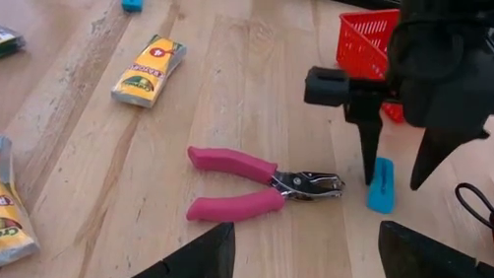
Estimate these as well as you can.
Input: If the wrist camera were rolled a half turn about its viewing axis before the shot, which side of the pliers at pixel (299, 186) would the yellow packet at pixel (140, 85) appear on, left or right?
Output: right
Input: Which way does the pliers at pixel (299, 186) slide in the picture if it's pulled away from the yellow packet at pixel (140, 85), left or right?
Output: right
